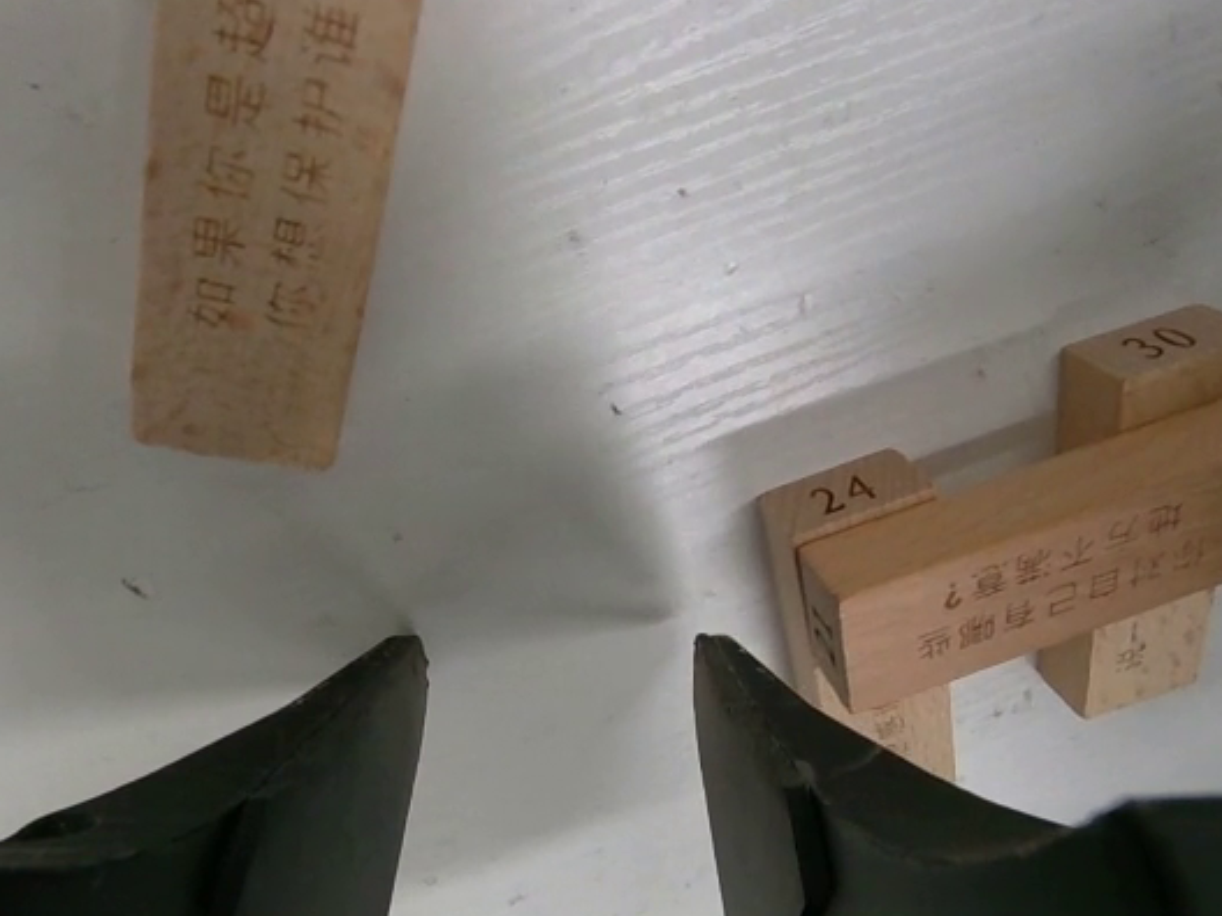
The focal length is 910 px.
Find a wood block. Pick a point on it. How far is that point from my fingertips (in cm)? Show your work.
Where the fingertips would meet: pixel (550, 652), depth ≈ 14.9 cm
Wood block: pixel (279, 77), depth ≈ 9.1 cm
Forward = object depth − fingertip depth = 9.1 − 14.9 = -5.8 cm
Right of the fingertips ≈ -2.5 cm
Down from the fingertips ≈ -6.4 cm
Total distance = √(forward² + right² + down²) = √((-5.8)² + (-2.5)² + (-6.4)²) = 9.0 cm
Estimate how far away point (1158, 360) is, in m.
0.136
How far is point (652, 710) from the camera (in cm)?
16.9
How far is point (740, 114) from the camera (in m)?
0.115
